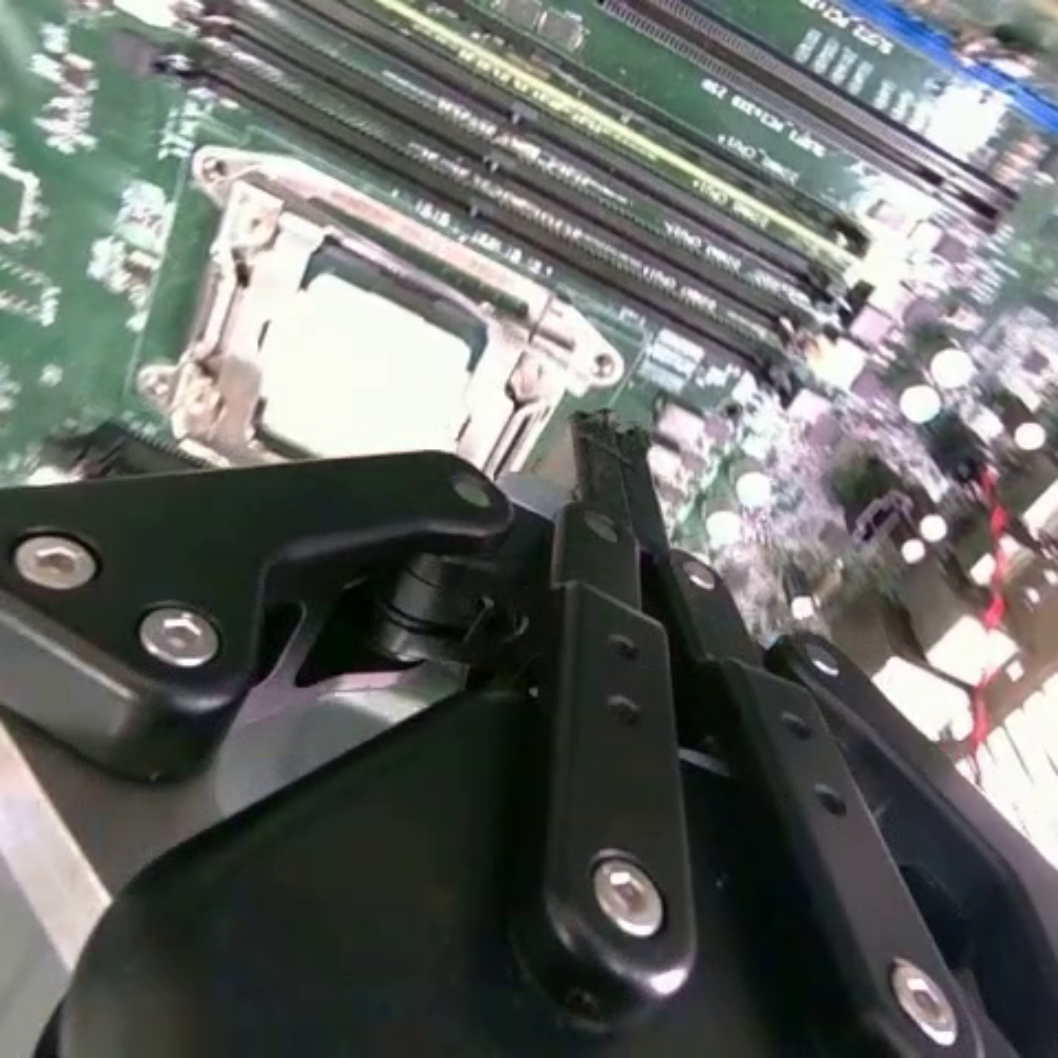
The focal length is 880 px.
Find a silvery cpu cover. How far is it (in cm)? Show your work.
Position in the image: (232, 331)
Edges: (203, 297), (584, 391)
Apparent span = sqrt((584 - 203)^2 + (391 - 297)^2) = 392 px
Physical span: about 8.9 cm
Distance from the camera = focal length * physical span / apparent span = 880 * 8.9 / 392 = 20.0 cm
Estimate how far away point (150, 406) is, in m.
0.22
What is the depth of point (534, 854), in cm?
6.6
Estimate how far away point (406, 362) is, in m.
0.20
